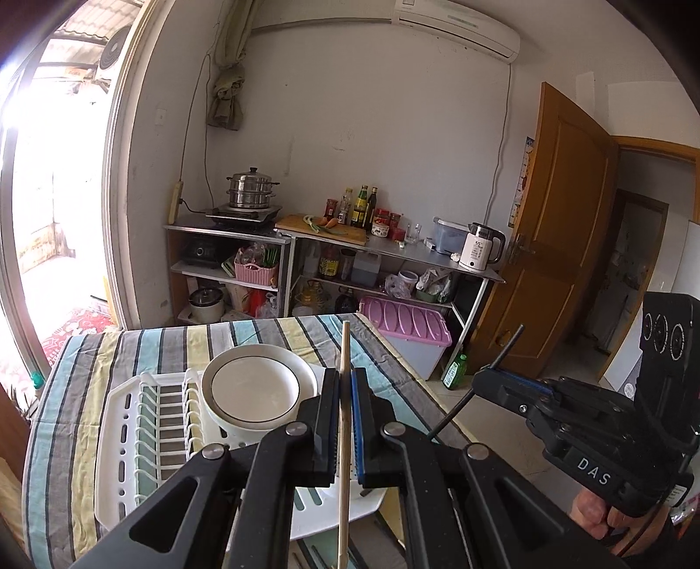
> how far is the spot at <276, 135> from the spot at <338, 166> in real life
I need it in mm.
454 mm.
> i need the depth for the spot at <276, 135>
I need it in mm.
1388 mm.
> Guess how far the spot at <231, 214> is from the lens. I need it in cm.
121.0 cm.
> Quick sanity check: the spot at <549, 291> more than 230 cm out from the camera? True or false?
False.
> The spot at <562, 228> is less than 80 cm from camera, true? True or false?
False.
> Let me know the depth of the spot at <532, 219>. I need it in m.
1.159 m.
